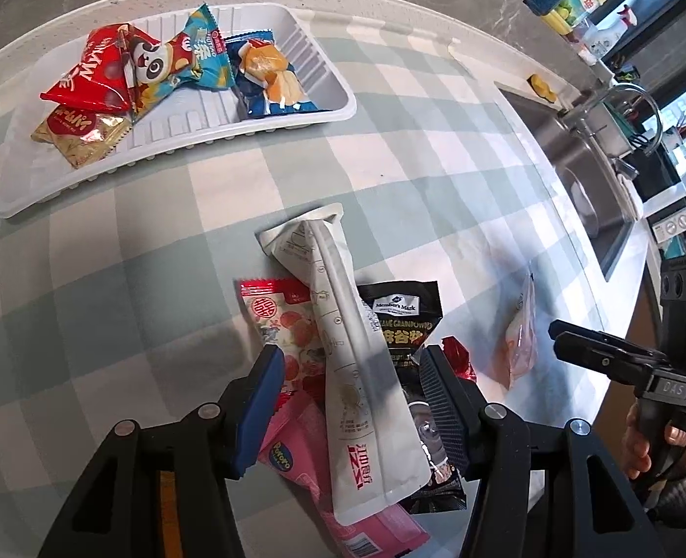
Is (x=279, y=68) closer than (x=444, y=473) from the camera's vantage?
No

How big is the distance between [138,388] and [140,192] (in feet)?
0.395

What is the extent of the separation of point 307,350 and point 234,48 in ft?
0.798

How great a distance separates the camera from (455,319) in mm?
218

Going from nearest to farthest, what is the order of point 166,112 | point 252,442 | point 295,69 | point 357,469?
point 252,442 → point 357,469 → point 166,112 → point 295,69

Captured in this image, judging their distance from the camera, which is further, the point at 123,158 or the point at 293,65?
the point at 293,65

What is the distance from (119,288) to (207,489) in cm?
14.1

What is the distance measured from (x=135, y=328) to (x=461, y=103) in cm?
42.3

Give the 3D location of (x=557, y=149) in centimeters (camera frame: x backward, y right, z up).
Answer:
(-78.8, 74.5, 45.2)

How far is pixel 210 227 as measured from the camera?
0.562 ft

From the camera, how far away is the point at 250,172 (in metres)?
0.192

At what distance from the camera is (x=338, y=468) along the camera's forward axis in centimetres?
11.8

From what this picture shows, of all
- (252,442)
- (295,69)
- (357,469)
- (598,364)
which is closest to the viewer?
(252,442)

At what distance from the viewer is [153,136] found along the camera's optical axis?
171 millimetres

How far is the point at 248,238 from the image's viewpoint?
7.04 inches

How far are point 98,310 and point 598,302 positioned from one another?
0.565 metres

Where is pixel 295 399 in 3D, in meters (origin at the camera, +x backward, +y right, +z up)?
(-0.150, -0.025, -0.063)

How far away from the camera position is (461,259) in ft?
0.784

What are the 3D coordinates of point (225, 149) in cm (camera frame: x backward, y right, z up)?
(-19.0, -8.4, 9.1)

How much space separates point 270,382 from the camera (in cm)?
9.7

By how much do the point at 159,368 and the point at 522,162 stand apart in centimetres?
46.0

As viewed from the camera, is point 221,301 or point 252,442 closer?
point 252,442

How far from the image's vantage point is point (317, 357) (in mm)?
159
